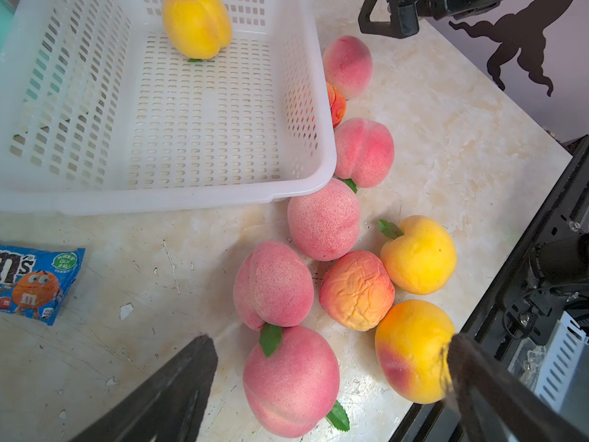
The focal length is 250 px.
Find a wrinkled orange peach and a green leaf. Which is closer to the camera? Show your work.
Wrinkled orange peach: at (357, 293), depth ≈ 23.1 cm
Green leaf: at (269, 341), depth ≈ 19.9 cm
Depths: 19.9 < 23.1
Closer to the camera: green leaf
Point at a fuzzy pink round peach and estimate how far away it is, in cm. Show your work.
Pixel: (274, 283)
Opposite edges: (233, 288), (311, 280)
Size in pixels = √((311 - 233)² + (288 - 280)²) = 78 px
Physical size ≈ 7.0 cm
Distance from the camera = focal length × physical size / size in pixels = 250 × 7.0 / 78 = 22.4 cm
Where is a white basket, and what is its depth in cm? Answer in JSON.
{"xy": [110, 127], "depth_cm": 28.3}
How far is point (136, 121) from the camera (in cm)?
30.6
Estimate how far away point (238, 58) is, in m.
0.377
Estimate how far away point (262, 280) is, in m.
0.212
